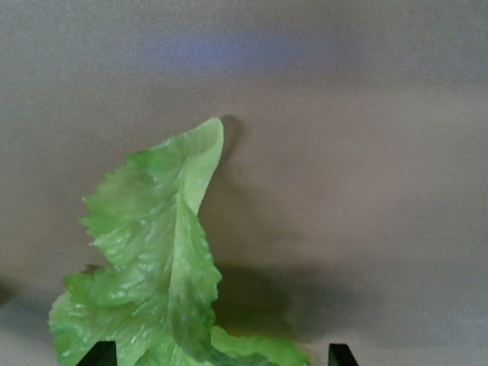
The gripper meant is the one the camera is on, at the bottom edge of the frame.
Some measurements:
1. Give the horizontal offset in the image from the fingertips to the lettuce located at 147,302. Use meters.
left by 0.031 meters
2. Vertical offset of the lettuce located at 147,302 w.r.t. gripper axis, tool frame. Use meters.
up by 0.027 meters
